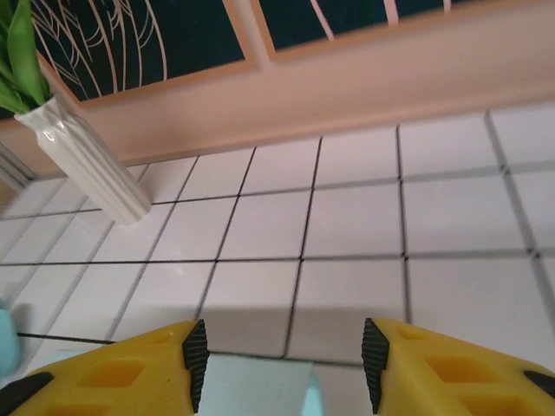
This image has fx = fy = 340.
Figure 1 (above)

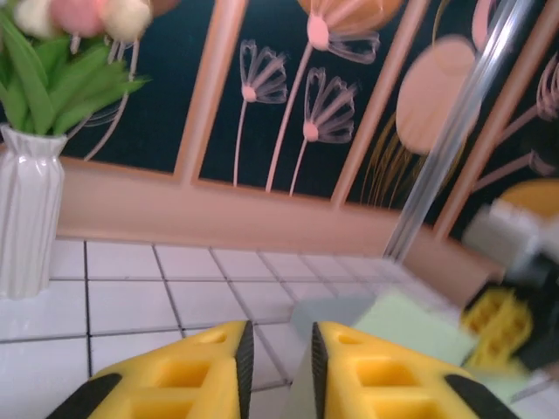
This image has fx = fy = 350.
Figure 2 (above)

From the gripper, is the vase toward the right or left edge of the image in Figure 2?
Left
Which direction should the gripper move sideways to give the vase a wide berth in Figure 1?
Right
